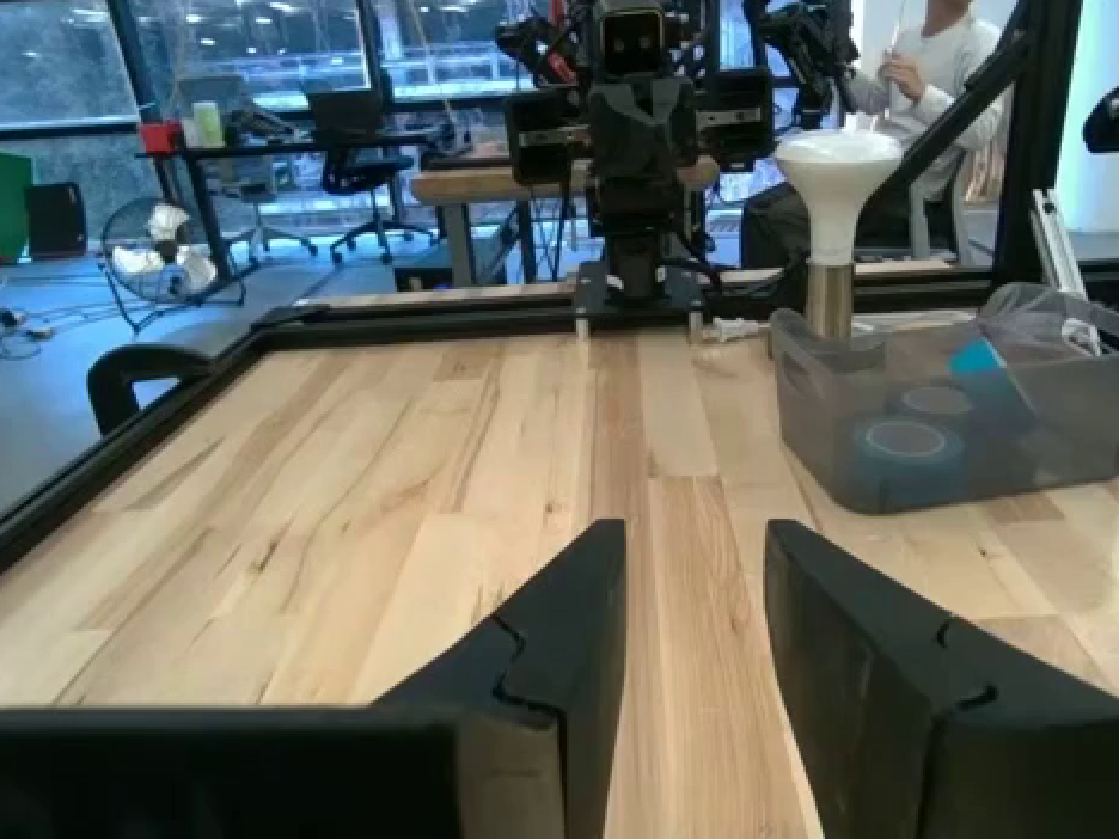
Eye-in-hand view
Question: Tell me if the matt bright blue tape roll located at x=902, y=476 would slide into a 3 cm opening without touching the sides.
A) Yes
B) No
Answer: B) No

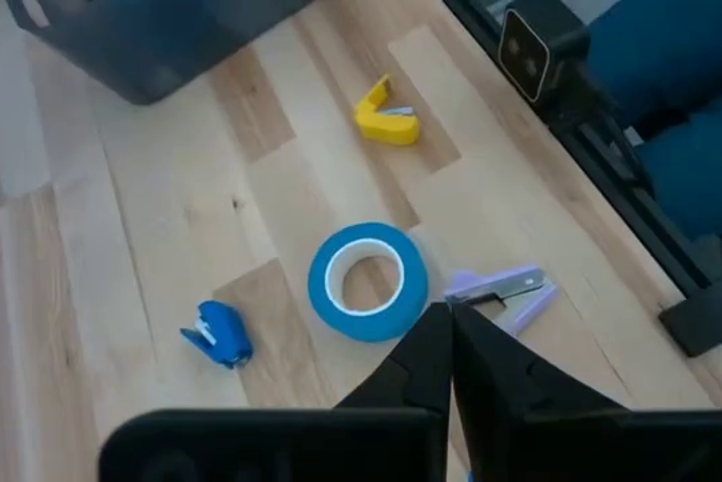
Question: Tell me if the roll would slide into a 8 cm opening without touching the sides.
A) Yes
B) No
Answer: A) Yes

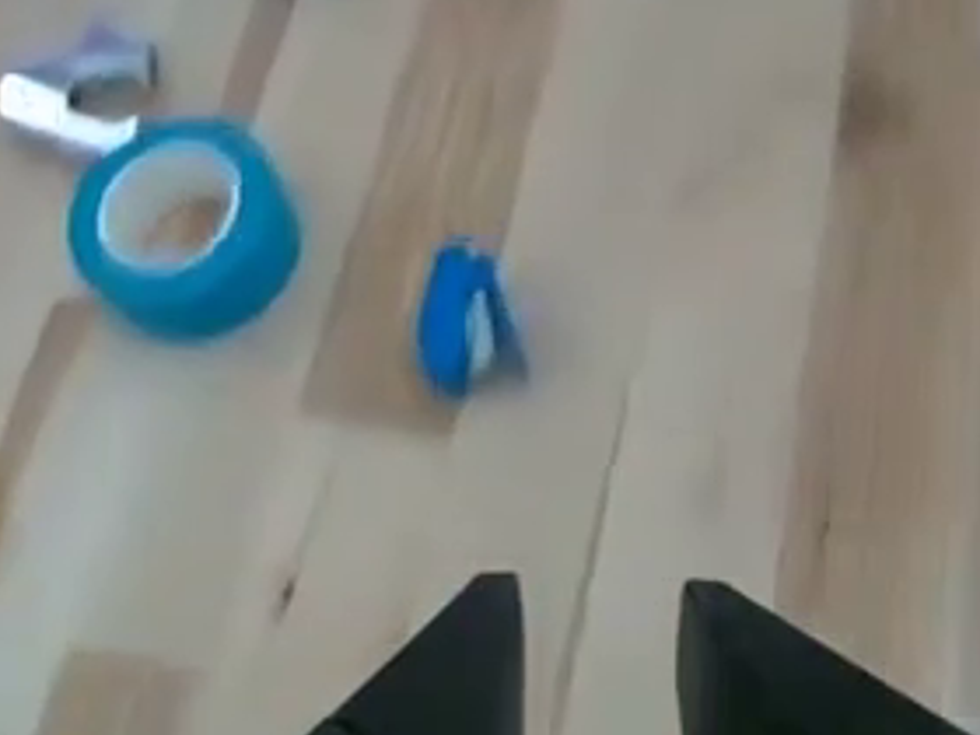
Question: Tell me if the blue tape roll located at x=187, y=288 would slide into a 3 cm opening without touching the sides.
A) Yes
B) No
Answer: B) No

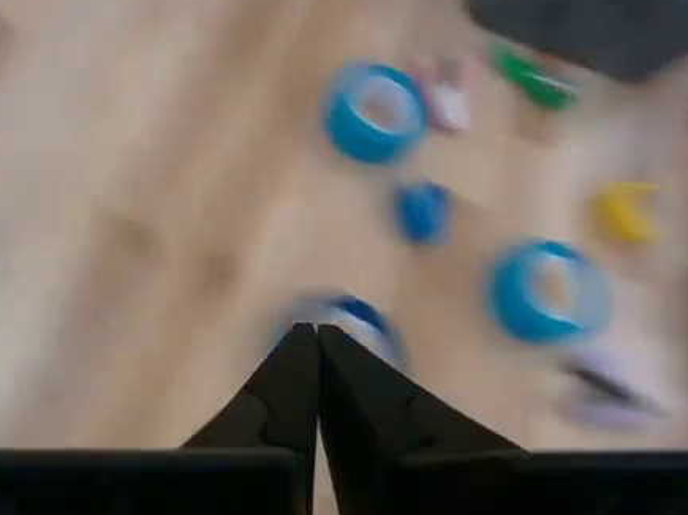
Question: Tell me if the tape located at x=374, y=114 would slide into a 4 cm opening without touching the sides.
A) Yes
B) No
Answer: B) No

